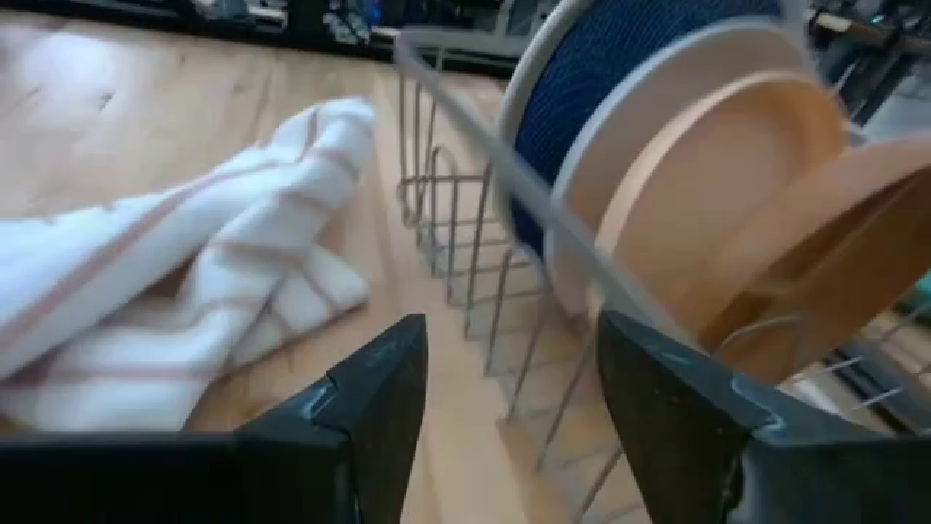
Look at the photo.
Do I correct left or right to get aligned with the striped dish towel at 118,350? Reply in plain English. Left, judging by the image.
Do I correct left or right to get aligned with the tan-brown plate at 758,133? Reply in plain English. Right, judging by the image.
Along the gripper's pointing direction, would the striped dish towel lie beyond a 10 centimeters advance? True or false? false
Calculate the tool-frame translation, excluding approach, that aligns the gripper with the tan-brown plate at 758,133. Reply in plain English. Move 13.7 centimeters to the right and 3.4 centimeters up.
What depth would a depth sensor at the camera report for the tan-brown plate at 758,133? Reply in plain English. Somewhere near 23.5 centimeters.
